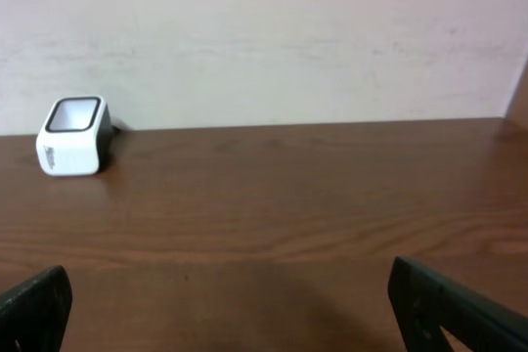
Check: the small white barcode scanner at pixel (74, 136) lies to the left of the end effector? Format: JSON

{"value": true}

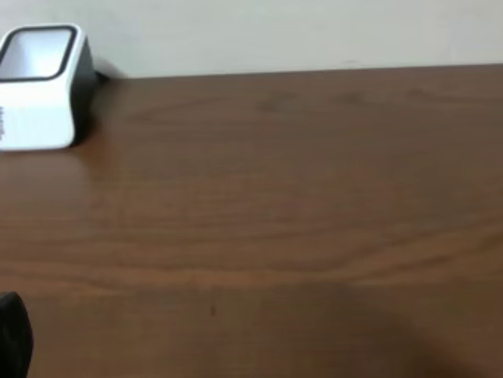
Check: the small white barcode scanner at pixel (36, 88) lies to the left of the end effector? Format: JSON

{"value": true}

